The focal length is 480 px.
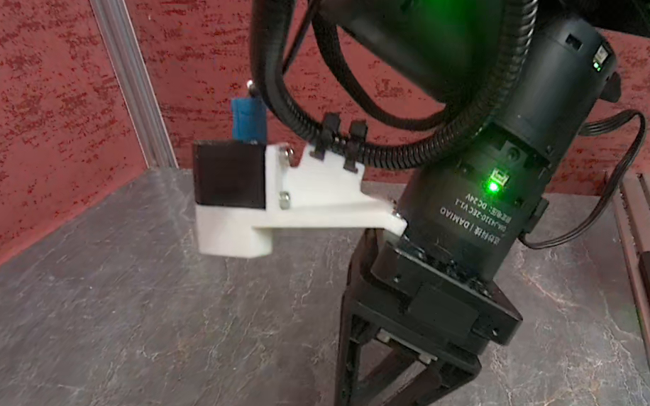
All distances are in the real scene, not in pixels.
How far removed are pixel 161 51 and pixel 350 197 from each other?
715 mm

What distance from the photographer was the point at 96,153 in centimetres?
80.9

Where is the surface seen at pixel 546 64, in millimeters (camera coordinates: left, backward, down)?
(-86, -182, -50)

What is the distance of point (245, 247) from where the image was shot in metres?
0.21

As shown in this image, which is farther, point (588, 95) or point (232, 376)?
point (232, 376)

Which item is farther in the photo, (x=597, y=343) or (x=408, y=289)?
(x=597, y=343)

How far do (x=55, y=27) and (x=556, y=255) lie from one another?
0.71 metres

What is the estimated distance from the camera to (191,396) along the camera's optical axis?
40.1 cm

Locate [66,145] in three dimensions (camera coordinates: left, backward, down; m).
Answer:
(0.348, -0.766, -0.065)

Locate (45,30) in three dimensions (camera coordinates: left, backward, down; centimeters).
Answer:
(35.1, -74.6, -20.1)

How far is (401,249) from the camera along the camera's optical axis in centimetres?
18.7

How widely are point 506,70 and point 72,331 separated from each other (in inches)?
19.11

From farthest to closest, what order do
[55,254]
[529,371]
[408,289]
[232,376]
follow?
[55,254]
[232,376]
[529,371]
[408,289]

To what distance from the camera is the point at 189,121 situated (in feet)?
2.88

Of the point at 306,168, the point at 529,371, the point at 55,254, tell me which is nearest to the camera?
the point at 306,168

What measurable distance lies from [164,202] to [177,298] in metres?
0.24

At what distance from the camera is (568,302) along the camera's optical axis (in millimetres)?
423

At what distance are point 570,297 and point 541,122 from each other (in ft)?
1.02

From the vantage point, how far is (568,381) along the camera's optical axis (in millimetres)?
341

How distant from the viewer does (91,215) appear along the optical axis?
73.1cm

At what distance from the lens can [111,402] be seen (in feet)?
1.35

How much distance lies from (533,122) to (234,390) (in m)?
0.32

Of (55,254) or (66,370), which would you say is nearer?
(66,370)
